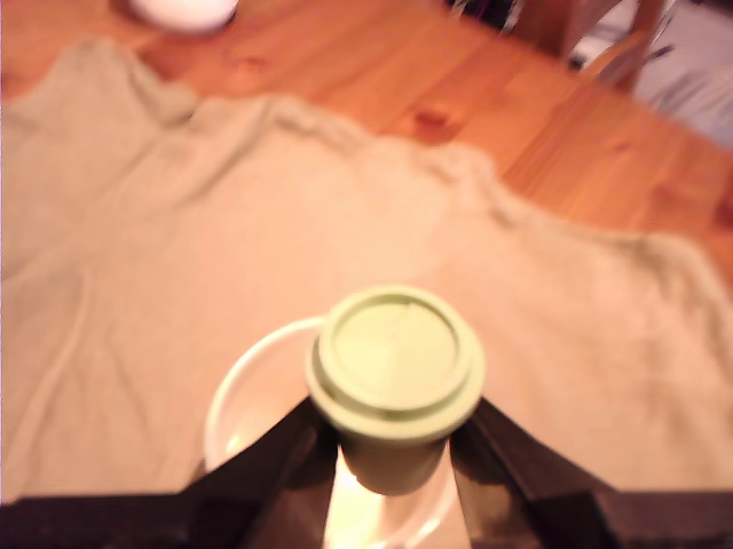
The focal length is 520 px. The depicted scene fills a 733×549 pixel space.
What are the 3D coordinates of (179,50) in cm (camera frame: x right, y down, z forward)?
(-14.3, -17.2, 39.1)

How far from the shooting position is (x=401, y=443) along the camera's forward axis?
9.1cm

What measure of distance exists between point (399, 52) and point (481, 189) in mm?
169

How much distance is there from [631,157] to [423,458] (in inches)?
14.60

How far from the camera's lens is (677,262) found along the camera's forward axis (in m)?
0.303

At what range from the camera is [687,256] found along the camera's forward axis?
30.2cm

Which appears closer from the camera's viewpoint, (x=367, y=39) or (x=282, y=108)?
(x=282, y=108)

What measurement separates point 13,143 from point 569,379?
34.8cm

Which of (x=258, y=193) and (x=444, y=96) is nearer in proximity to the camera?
(x=258, y=193)

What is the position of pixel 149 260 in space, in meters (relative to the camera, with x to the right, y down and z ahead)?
(-0.118, -0.010, 0.279)

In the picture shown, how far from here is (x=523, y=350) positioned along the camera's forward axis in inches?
11.11

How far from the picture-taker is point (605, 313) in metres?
0.300

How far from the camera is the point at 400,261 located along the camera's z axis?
302 millimetres

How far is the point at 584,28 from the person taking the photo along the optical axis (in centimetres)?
51.7

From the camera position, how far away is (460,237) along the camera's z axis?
0.318m

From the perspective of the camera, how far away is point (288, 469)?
3.32 inches

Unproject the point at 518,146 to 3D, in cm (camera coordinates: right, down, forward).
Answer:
(11.0, -9.8, 38.4)

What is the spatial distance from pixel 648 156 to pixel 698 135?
2.49 inches

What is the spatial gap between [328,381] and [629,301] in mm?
265

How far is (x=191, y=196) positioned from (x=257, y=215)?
4.0cm

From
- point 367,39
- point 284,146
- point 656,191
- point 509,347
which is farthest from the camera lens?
point 367,39

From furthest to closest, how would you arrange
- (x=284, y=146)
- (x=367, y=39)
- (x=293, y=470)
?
(x=367, y=39), (x=284, y=146), (x=293, y=470)
